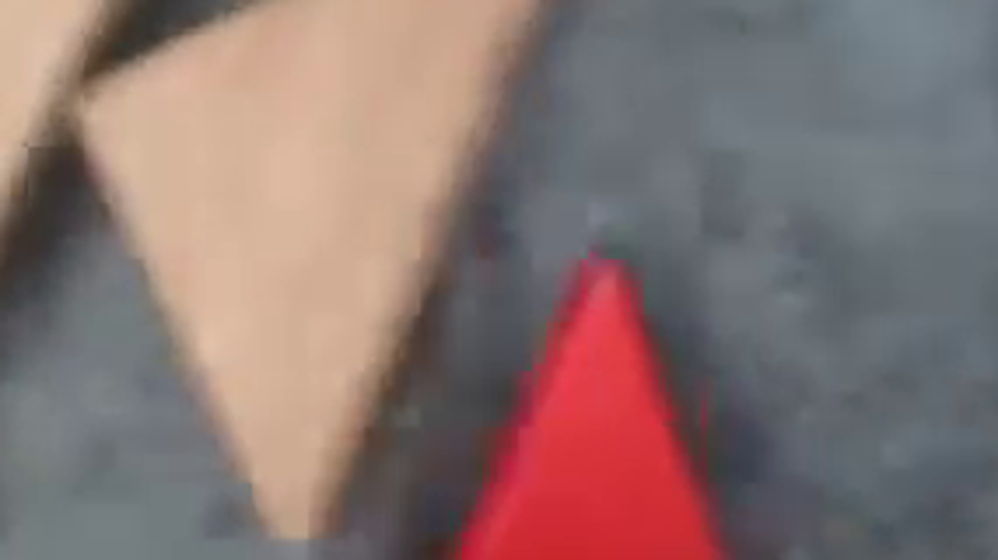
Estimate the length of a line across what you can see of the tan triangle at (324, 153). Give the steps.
True span ≈ 2.2 cm
Edge pixels: (120, 67), (455, 209)
Span in the image = sqrt((455 - 120)^2 + (209 - 67)^2) = 364 px
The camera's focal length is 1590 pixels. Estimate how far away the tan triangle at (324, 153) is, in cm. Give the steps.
Depth = focal length * true span / span in the image = 1590 * 2.2 / 364 = 9.6 cm
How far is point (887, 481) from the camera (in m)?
0.113
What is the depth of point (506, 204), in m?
0.107
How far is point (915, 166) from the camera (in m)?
0.106
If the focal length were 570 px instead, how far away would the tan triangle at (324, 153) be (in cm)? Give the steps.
Depth = focal length * true span / span in the image = 570 * 2.2 / 364 = 3.4 cm
